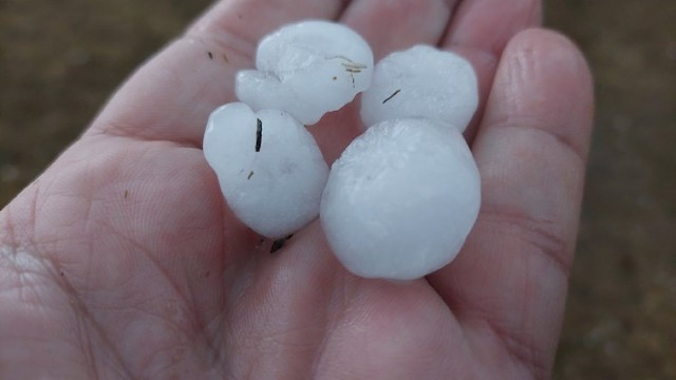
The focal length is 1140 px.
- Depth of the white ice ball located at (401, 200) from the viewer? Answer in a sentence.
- Along the camera's viewing axis, the white ice ball located at (401, 200) is 17.9 cm out.
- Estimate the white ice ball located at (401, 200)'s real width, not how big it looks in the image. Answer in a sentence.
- From the image, the width of the white ice ball located at (401, 200) is estimated at 2.8 cm.
